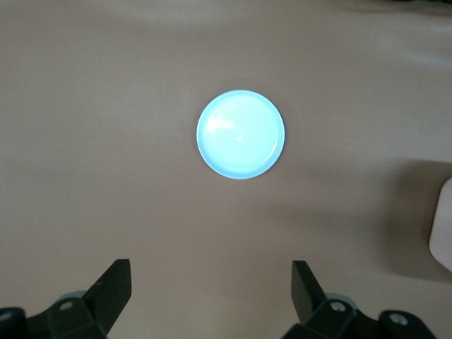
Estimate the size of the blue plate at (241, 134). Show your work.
Actual size ≈ 18.8 cm
Opposite edges: (240, 90), (240, 179)
Size in the image = 179 − 90 = 89 px
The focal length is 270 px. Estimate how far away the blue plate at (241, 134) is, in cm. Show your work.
Depth = focal length × actual size ÷ size in the image = 270 × 18.8 ÷ 89 = 57.0 cm
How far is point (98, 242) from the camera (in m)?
0.660
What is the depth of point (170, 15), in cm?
58.2
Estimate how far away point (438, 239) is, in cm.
54.2
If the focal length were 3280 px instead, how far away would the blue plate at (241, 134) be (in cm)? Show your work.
Depth = focal length × actual size ÷ size in the image = 3280 × 18.8 ÷ 89 = 692.9 cm
